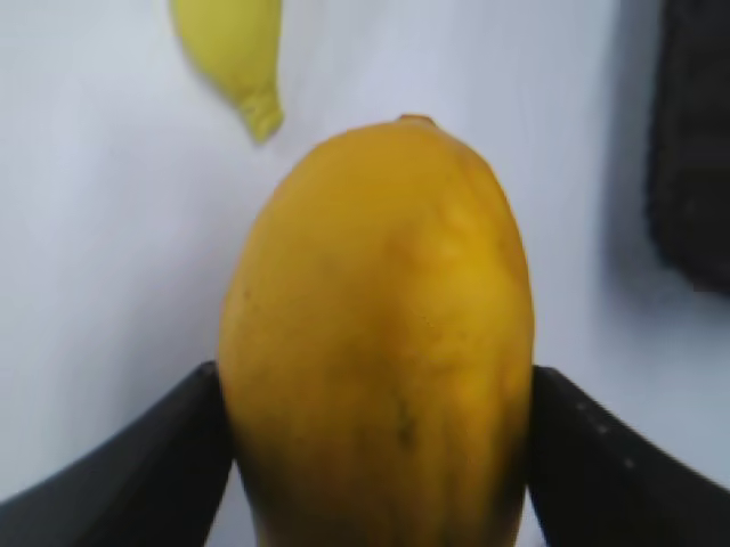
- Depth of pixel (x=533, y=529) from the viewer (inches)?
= 7.9
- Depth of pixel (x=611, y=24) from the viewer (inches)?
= 7.2
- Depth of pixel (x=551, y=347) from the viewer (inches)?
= 7.5
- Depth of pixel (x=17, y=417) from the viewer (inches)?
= 6.1
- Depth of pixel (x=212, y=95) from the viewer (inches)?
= 6.2
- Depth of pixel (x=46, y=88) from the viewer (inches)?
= 5.7
